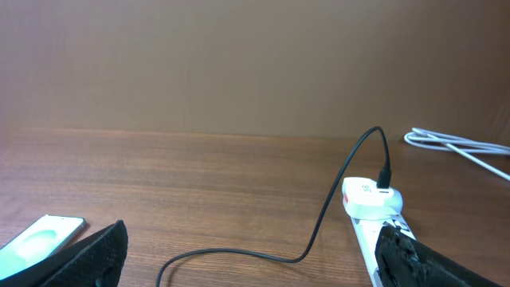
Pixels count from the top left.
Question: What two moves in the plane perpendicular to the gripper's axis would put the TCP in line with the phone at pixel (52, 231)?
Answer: left: 266 mm; down: 176 mm

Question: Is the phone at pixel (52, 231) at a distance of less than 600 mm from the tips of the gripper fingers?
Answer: yes

